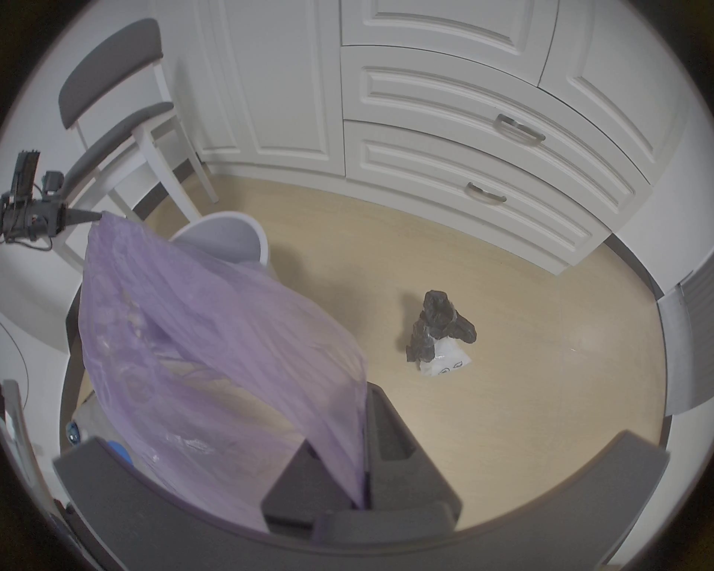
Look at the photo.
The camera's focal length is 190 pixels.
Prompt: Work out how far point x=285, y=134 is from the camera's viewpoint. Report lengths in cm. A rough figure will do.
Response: Point x=285, y=134 sits about 48 centimetres away.

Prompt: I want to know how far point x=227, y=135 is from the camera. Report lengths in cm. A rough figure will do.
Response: 53 centimetres.

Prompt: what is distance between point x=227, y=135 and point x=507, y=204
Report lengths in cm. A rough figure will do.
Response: Straight line: 97 centimetres.

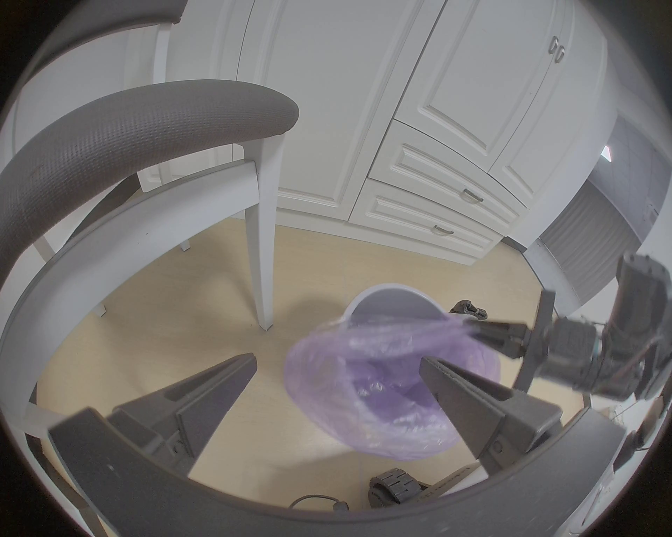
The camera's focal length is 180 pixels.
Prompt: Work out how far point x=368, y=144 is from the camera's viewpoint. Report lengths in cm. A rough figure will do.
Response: Point x=368, y=144 sits about 43 centimetres away.

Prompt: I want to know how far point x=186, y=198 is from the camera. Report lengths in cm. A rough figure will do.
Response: 9 centimetres.

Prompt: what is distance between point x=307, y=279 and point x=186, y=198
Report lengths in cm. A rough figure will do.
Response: Straight line: 46 centimetres.

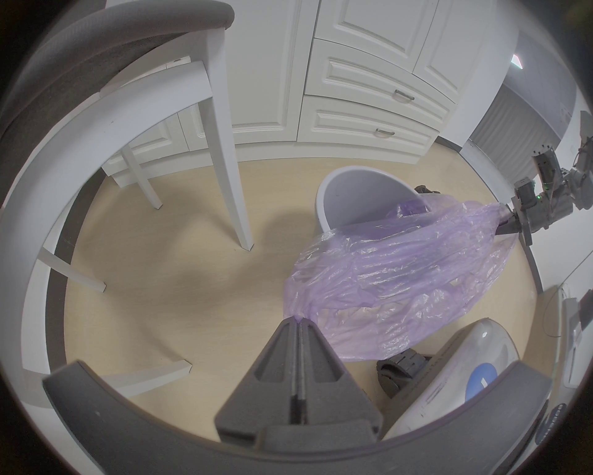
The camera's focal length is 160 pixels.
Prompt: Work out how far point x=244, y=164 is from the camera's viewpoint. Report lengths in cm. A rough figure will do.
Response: Point x=244, y=164 sits about 58 centimetres away.

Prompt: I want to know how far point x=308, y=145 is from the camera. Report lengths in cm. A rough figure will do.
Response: 60 centimetres.

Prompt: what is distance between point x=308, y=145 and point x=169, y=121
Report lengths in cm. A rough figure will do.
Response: Straight line: 51 centimetres.

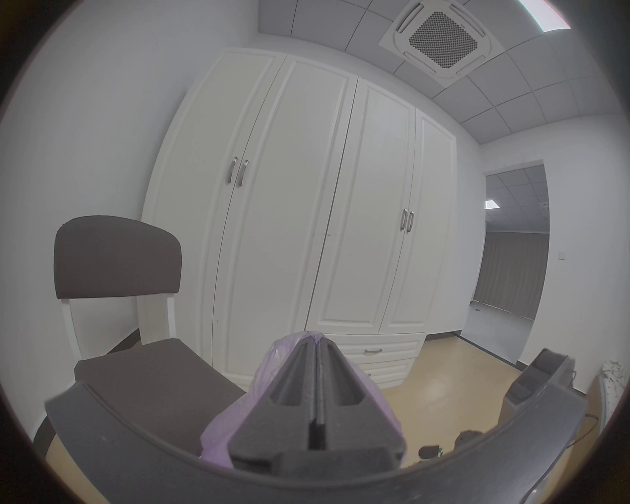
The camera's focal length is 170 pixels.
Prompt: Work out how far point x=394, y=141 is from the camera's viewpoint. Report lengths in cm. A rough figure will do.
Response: Point x=394, y=141 sits about 73 centimetres away.

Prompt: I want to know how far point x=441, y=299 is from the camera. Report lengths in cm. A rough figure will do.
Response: 167 centimetres.

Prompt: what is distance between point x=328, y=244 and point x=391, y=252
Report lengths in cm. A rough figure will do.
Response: Straight line: 32 centimetres.

